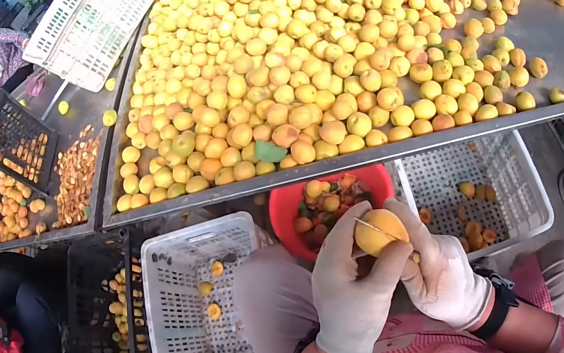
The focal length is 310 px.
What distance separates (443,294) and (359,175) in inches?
25.15

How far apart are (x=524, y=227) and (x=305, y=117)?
662 millimetres

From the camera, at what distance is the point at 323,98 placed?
625 mm

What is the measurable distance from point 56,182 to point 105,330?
0.581 metres

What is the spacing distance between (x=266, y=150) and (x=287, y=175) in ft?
0.243

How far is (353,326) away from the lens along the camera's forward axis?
0.236 meters

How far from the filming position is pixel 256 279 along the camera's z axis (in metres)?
0.462

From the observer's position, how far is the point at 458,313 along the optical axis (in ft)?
0.854

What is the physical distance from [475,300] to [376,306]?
128mm

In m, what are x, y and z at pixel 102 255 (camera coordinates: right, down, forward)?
(-0.653, 0.282, 0.976)

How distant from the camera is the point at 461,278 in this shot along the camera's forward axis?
0.858ft

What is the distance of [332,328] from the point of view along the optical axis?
0.245 metres

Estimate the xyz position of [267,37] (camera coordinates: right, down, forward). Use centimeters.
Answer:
(-3.7, -31.8, 67.0)

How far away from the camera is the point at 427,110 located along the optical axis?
22.02 inches

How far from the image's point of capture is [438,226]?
2.809ft

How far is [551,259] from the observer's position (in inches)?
15.26

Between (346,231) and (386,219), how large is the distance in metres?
0.037

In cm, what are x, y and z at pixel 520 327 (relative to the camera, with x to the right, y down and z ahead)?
(25.7, 16.4, 23.8)
